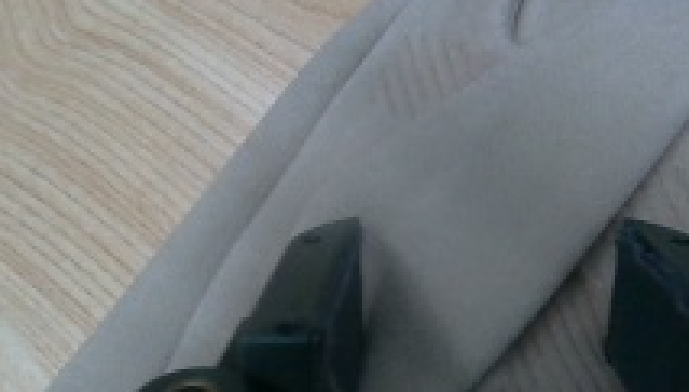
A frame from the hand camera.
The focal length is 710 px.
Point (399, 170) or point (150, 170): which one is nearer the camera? point (399, 170)
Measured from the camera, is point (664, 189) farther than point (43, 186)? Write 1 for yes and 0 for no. 0
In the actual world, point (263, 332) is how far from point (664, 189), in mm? about 61 mm
